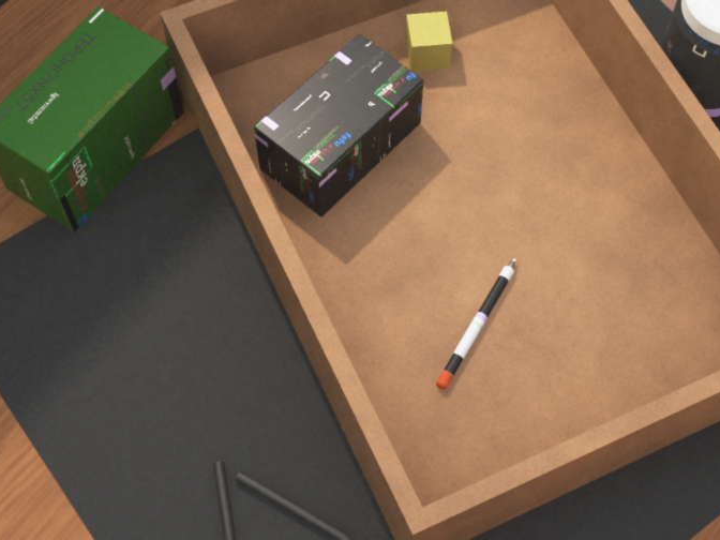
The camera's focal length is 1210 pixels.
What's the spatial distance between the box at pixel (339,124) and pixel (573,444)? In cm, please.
27.0
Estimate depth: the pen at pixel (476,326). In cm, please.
79.9
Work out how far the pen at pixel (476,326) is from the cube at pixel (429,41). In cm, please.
22.0
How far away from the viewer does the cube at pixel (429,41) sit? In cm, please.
87.9
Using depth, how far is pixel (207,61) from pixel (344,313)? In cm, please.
21.9
